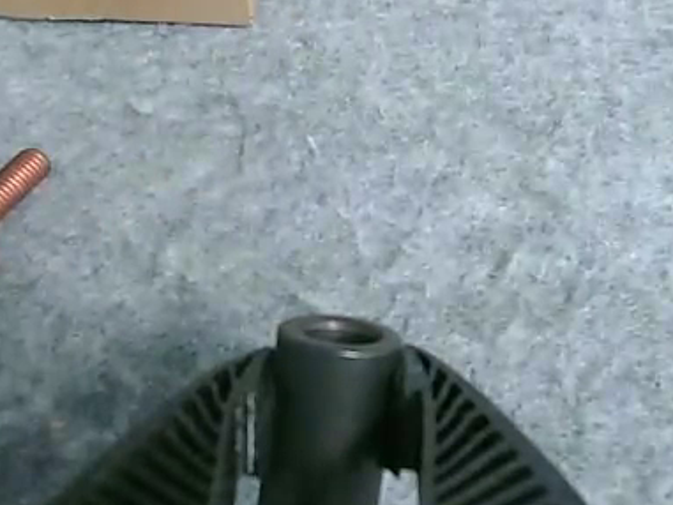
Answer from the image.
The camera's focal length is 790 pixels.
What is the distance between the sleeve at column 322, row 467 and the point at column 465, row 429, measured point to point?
roughly 24 millimeters
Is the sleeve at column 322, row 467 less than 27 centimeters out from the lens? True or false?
true
